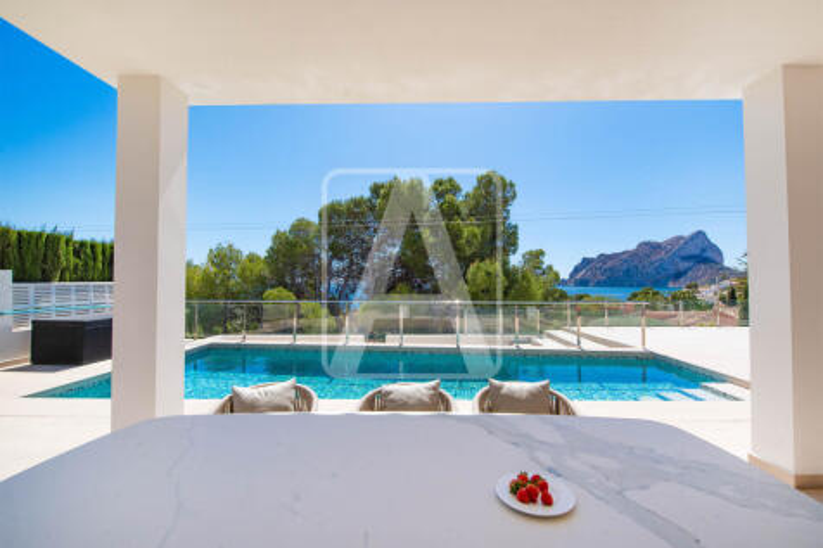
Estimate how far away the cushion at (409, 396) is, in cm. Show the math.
Edges: (375, 397), (440, 396)
True span: about 36.1 cm
Apparent span = sqrt((440 - 375)^2 + (397 - 396)^2) = 65 px
Focal length: about 340 px
Depth = focal length * true span / apparent span = 340 * 36.1 / 65 = 188.8 cm
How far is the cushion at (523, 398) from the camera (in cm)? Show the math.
Edges: (486, 396), (552, 397)
True span: about 36.9 cm
Apparent span = sqrt((552 - 486)^2 + (397 - 396)^2) = 66 px
Depth = focal length * true span / apparent span = 340 * 36.9 / 66 = 190.1 cm
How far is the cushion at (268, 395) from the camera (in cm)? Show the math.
Edges: (230, 396), (295, 395)
True span: about 36.0 cm
Apparent span = sqrt((295 - 230)^2 + (396 - 395)^2) = 65 px
Depth = focal length * true span / apparent span = 340 * 36.0 / 65 = 188.3 cm
